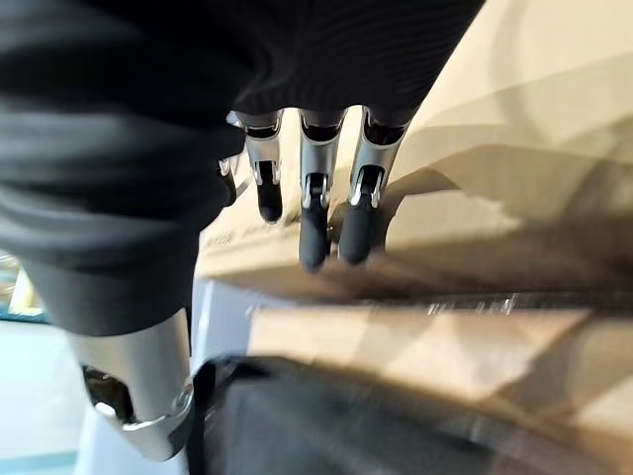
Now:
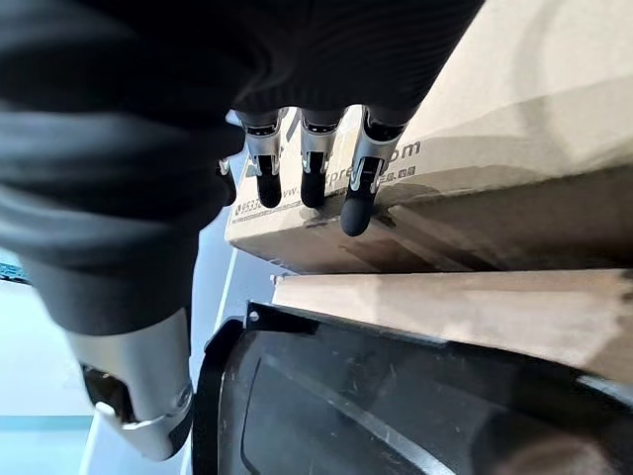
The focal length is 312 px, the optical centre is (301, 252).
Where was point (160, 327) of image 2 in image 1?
on the gripper
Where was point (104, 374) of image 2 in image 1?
on the gripper
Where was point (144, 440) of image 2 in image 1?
on the gripper
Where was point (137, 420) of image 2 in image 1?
on the gripper
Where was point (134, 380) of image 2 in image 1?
on the gripper
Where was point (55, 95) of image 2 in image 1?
on the gripper
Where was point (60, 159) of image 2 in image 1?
on the gripper
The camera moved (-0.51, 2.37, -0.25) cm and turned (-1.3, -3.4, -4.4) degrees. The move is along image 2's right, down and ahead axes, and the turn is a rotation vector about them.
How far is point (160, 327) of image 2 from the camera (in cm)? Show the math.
Same point in image 1: it moves with the camera, so can't triangulate
Depth by eye ≈ 6.4 cm
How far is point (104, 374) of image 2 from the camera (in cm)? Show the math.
Same point in image 1: it moves with the camera, so can't triangulate
Depth by eye ≈ 6.6 cm
